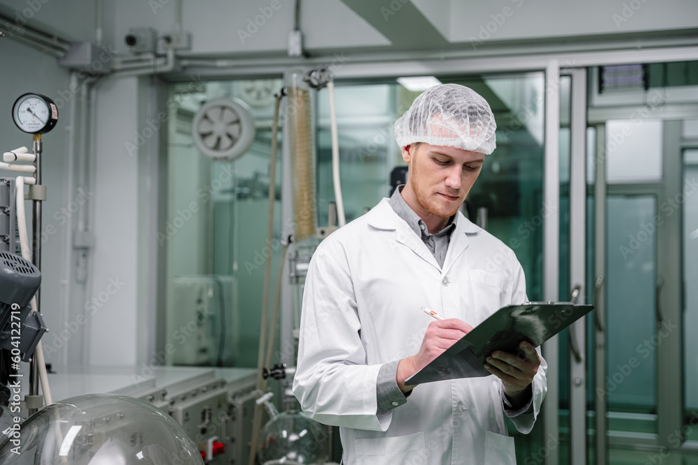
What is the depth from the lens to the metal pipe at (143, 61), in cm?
306.6
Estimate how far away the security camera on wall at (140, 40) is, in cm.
306.4
